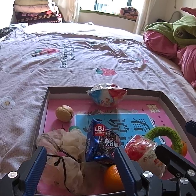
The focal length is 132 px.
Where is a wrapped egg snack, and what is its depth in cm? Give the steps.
Position in the image: (106, 94)
Edge pixels: (95, 102), (117, 85)
Size in the image = sqrt((117 - 95)**2 + (102 - 85)**2) = 28 px
Real size ~ 5.8 cm
Distance from the camera = focal length * real size / size in the image = 132 * 5.8 / 28 = 27.3 cm
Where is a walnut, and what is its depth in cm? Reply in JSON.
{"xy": [64, 113], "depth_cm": 23.2}
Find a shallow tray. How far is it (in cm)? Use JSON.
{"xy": [41, 117], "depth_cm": 22.4}
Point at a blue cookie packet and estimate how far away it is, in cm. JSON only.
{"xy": [102, 145], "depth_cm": 16.0}
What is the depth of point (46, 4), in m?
1.200
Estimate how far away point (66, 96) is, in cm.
29.3
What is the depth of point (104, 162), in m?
0.159
